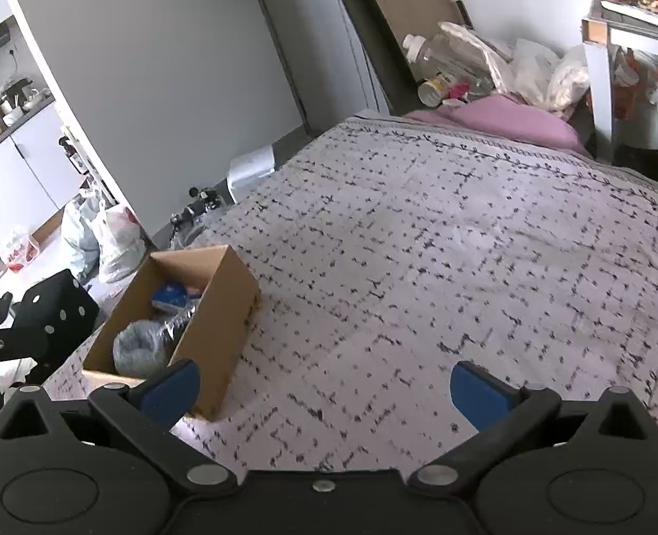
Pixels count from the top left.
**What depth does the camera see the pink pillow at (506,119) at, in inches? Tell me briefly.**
25 inches, roughly.

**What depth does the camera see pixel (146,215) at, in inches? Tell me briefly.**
57 inches, roughly.

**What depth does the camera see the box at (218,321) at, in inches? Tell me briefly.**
16 inches, roughly.

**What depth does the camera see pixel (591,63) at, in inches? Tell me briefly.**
17 inches, roughly.

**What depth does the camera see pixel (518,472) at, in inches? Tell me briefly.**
2 inches, roughly.

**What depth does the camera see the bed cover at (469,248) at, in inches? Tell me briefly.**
18 inches, roughly.

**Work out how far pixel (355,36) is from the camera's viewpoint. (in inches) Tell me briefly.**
Somewhere near 48 inches.

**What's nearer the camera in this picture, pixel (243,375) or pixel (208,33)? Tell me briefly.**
Pixel (243,375), by the look of it.

